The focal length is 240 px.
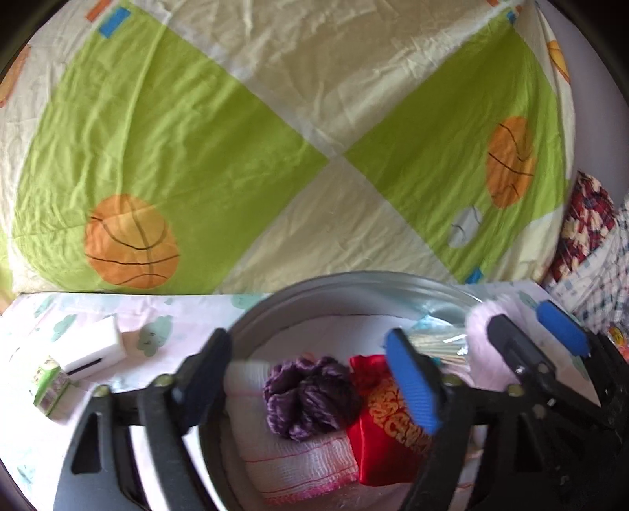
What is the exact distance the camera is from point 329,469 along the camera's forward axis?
0.100 metres

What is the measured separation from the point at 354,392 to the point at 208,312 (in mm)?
214

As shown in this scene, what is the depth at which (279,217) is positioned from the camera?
0.267m

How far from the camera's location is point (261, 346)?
213 millimetres

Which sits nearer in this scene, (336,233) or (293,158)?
(293,158)

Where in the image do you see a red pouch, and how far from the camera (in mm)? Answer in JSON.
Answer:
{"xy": [387, 436], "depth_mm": 96}

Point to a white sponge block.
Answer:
[96,348]

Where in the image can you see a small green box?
(51, 387)

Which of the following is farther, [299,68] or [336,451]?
[299,68]

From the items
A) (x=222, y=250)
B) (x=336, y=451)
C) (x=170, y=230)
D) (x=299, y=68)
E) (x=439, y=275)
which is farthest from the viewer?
(x=439, y=275)

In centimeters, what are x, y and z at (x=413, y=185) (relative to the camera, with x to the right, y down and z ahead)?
(13.4, -10.6, 27.2)

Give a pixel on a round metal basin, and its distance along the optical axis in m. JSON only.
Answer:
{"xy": [354, 281], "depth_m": 0.246}

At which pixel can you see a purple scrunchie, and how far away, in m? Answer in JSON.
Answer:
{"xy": [311, 397], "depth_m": 0.117}

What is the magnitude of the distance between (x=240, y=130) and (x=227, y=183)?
2.18 inches

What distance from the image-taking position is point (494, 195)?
0.275m

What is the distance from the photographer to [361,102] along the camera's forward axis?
195 millimetres

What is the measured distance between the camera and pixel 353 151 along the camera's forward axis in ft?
0.757

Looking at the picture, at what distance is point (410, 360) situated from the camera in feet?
0.276

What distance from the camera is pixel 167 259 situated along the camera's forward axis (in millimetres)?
263

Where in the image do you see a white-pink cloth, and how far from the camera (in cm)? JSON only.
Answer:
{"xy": [299, 464], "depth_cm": 10.2}

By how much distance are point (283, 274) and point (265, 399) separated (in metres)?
0.204

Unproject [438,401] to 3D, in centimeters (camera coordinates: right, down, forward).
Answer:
(4.3, 4.3, 6.1)

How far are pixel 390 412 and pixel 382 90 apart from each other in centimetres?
27.5
